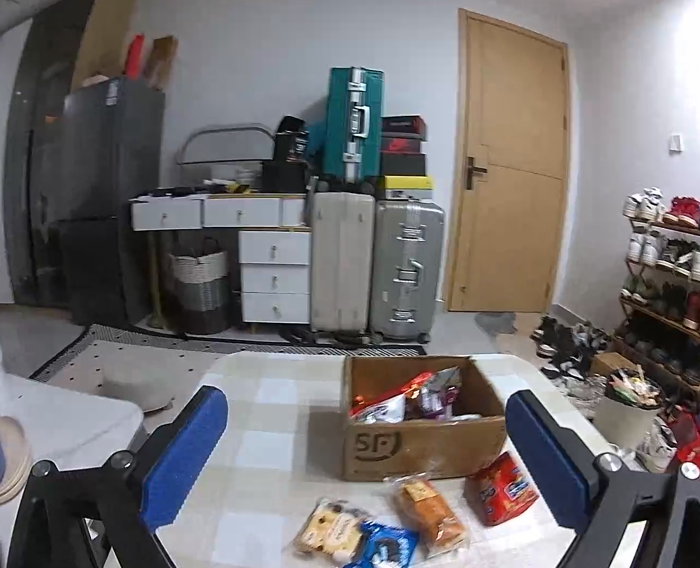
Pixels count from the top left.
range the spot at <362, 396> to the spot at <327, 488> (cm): 20.4
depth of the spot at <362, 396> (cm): 58.4
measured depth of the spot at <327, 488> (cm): 40.8
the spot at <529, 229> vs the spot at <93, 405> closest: spot at <93, 405>
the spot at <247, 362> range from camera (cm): 74.8
